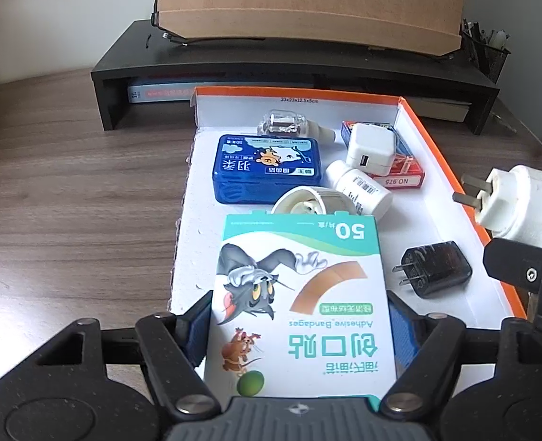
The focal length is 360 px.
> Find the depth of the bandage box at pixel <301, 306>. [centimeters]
12.7 cm
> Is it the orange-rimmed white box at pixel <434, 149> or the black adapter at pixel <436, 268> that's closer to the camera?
the black adapter
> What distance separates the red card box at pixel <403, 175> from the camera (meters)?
0.314 m
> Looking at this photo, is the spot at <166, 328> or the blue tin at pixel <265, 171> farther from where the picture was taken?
the blue tin at pixel <265, 171>
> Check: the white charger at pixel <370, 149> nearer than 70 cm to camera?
yes
